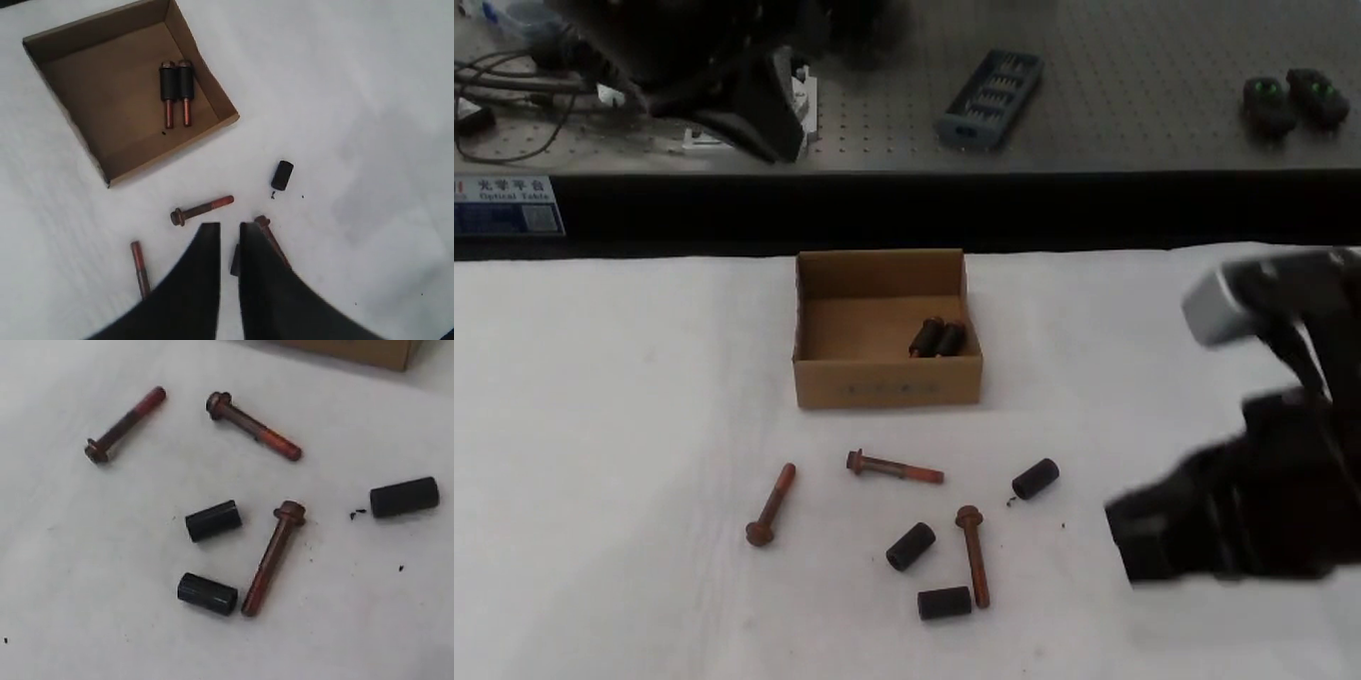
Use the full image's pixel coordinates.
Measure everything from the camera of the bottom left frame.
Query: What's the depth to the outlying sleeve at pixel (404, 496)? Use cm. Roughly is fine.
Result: 29 centimetres
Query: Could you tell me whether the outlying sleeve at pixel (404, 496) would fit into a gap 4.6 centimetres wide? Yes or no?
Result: yes
